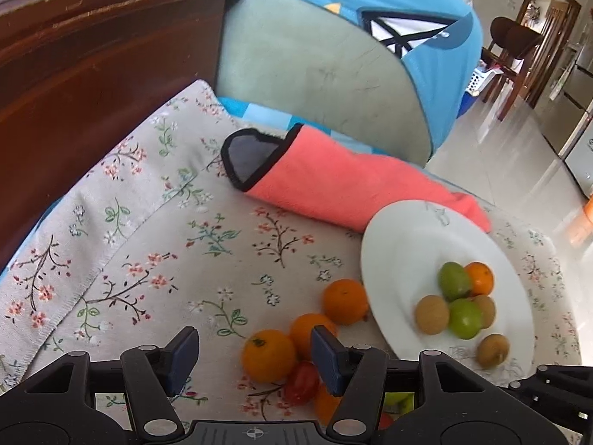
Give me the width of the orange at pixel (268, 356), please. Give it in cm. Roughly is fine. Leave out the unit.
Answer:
3
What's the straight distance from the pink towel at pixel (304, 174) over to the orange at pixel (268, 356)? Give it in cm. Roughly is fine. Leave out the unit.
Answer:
16
